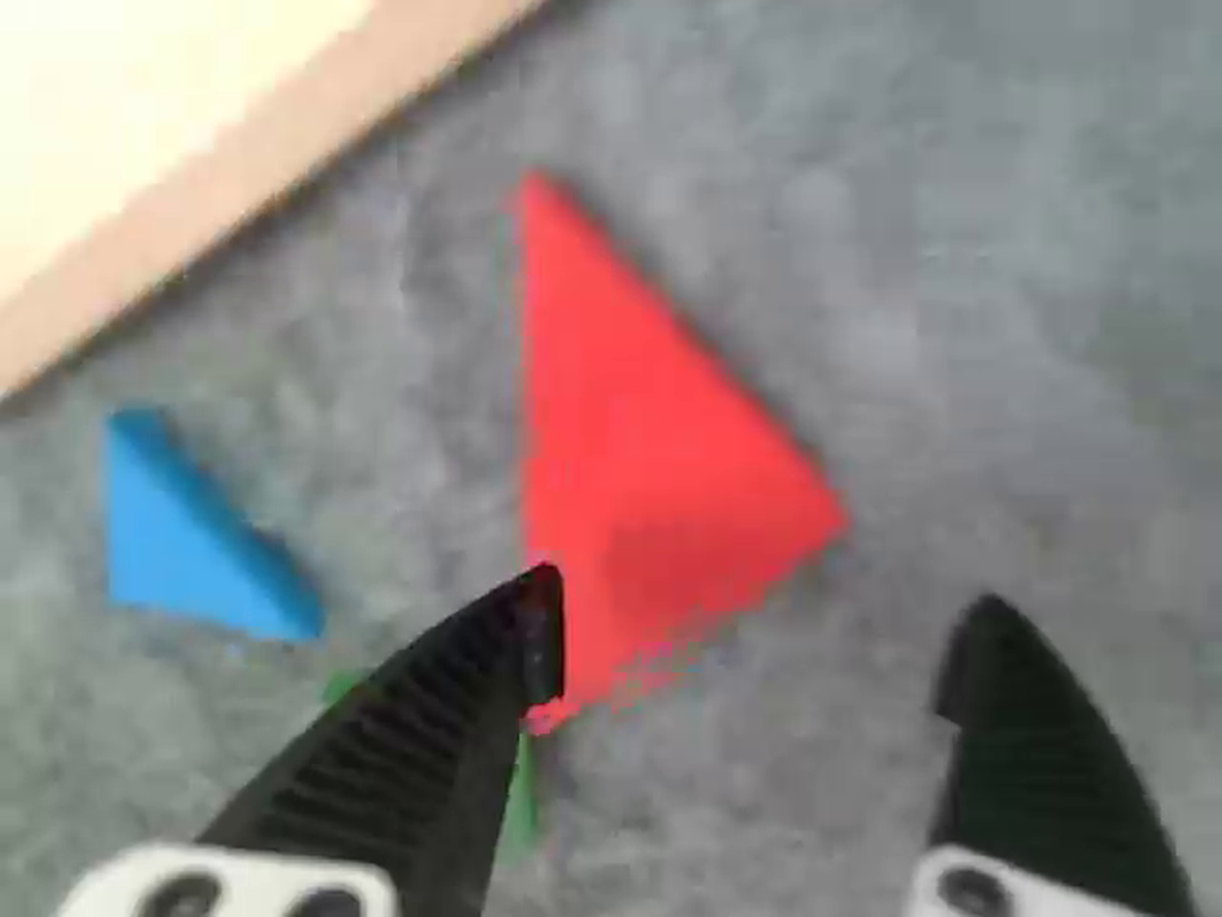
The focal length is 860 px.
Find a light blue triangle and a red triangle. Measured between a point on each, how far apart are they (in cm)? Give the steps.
Light blue triangle: at (184, 545), depth ~ 13.8 cm
Red triangle: at (650, 480), depth ~ 13.7 cm
Difference across the image ~ 7.5 cm
Depth difference = 13.8 - 13.7 = 0.1 cm
Straight-line distance = sqrt(difference across the image**2 + depth difference**2) = sqrt(7.5**2 + 0.1**2) = 7.5 cm
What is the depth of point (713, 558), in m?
0.144
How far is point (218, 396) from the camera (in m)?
0.136
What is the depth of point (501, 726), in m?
0.105
